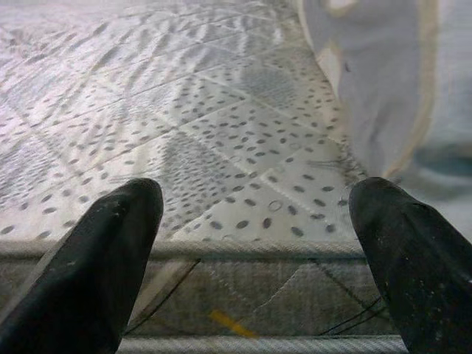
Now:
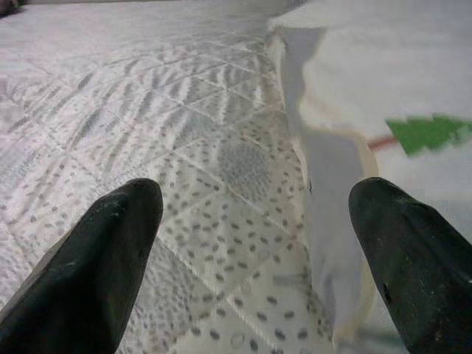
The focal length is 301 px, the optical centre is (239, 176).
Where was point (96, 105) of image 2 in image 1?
[114, 44]
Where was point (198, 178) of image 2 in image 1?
[222, 91]
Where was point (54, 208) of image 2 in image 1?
[77, 114]
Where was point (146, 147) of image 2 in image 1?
[167, 71]
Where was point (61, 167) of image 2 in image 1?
[82, 86]
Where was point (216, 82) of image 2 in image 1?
[233, 27]
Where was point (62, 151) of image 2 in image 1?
[82, 75]
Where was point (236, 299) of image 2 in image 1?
[270, 176]
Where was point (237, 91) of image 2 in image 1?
[255, 33]
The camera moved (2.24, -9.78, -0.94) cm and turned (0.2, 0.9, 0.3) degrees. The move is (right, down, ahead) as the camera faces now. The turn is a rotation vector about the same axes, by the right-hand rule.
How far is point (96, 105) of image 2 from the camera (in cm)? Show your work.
In image 1: (114, 44)
Lens distortion: small
Without the rotation = (114, 44) rotated by (-0.2, -0.9, -0.3) degrees = (108, 45)
Disparity in y = 45 - 105 = -60 px
Pixels from centre = 45 - 176 = -131 px
Depth = (focal length * move down - pixels from centre * move ahead) / disparity = (301 * (-9.78) - (-131) * (-0.94)) / (-60) = (-2943.78 - 123.14) / (-60) = -3066.92 / (-60) = 51.1 cm
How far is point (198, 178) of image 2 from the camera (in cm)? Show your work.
In image 1: (222, 91)
Lens distortion: small
Without the rotation = (222, 91) rotated by (-0.2, -0.9, -0.3) degrees = (217, 92)
Disparity in y = 92 - 178 = -86 px
Pixels from centre = 92 - 176 = -84 px
Depth = (focal length * move down - pixels from centre * move ahead) / disparity = (301 * (-9.78) - (-84) * (-0.94)) / (-86) = (-2943.78 - 78.96) / (-86) = -3022.74 / (-86) = 35.1 cm
